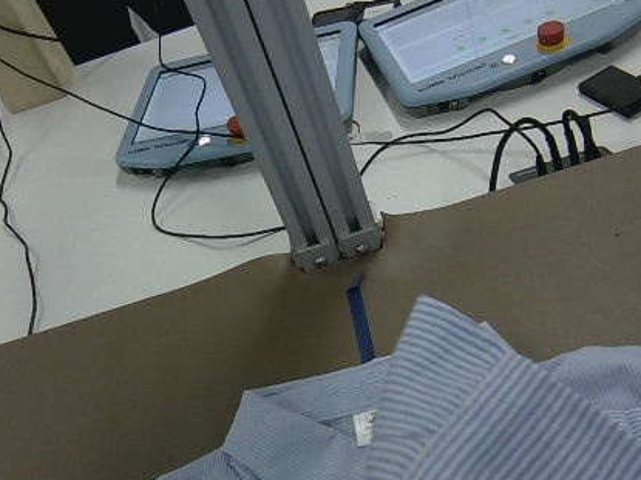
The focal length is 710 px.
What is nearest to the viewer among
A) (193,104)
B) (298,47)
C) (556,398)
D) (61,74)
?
(556,398)

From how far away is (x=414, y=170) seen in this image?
2.474 feet

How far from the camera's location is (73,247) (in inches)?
32.70

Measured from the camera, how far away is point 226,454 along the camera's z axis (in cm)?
44.4

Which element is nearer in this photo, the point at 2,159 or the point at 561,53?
the point at 561,53

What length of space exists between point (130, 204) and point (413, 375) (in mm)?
718

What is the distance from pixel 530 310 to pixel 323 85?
0.637ft

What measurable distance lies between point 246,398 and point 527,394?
304 millimetres

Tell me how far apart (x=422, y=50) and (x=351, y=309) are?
46.1 centimetres

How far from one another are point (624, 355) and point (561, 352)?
36 mm

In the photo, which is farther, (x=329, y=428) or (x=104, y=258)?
(x=104, y=258)

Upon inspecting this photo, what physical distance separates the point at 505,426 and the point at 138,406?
369mm

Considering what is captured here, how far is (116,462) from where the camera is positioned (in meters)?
0.47

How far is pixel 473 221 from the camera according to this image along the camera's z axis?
52.6cm

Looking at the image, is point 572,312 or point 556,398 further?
point 572,312

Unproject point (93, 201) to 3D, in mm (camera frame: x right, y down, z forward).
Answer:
(-277, -47, 885)

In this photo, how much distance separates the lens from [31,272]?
2.686 feet

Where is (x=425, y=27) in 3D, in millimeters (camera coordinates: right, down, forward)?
(130, -263, 890)

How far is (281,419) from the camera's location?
1.447ft

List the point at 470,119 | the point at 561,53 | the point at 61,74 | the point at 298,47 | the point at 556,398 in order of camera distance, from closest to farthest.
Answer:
the point at 556,398, the point at 298,47, the point at 470,119, the point at 561,53, the point at 61,74

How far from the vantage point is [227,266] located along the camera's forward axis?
28.90 inches

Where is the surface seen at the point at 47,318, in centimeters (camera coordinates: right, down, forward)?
(-28.7, 8.3, 75.6)

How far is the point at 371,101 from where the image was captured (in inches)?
34.02
